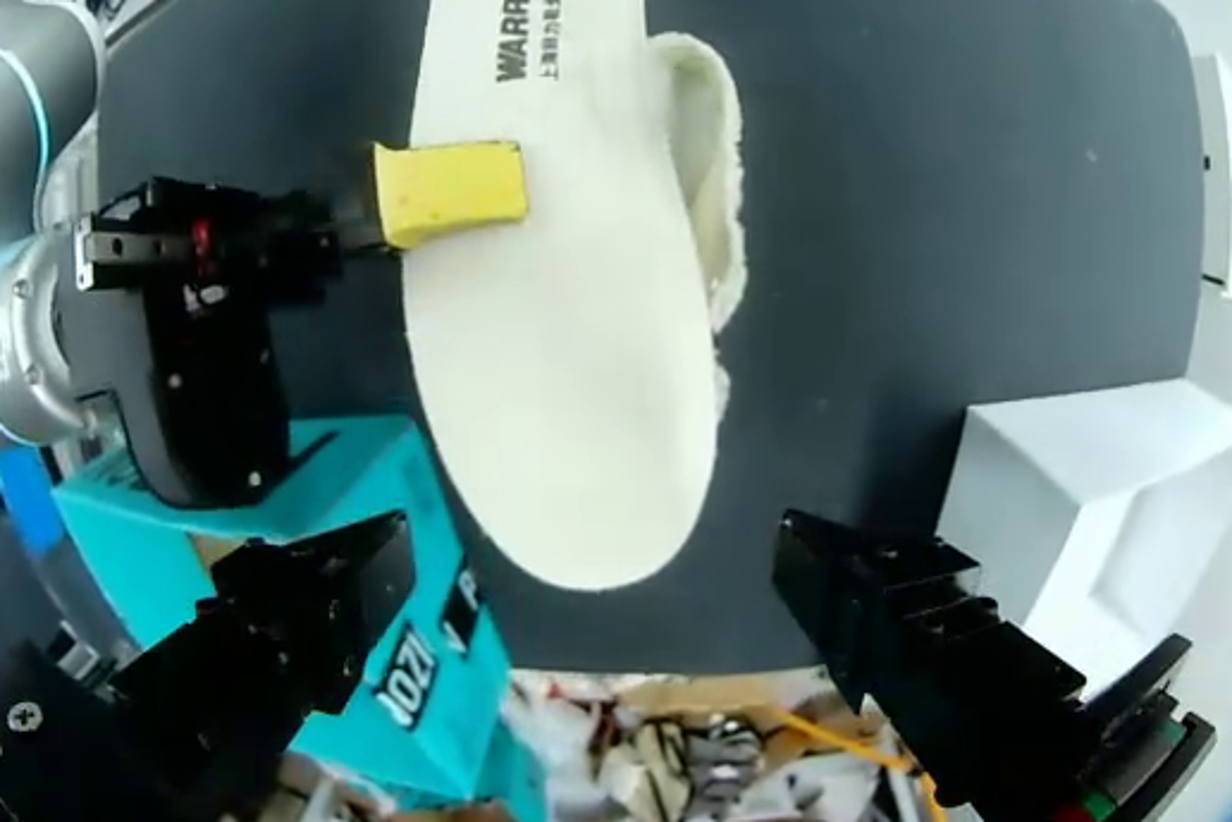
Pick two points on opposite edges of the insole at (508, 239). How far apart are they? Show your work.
Real span ≈ 7.9 cm
Endpoints: (403, 259), (683, 208)
Span in pixels = √((683 − 403)² + (259 − 208)²) = 285 px
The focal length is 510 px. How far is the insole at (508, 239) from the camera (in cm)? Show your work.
Distance from the camera = focal length × real span / span in pixels = 510 × 7.9 / 285 = 14.1 cm
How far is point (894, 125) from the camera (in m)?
0.253
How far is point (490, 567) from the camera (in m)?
0.381
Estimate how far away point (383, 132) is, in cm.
28.9
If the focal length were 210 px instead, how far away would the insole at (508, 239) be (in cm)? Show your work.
Distance from the camera = focal length × real span / span in pixels = 210 × 7.9 / 285 = 5.8 cm
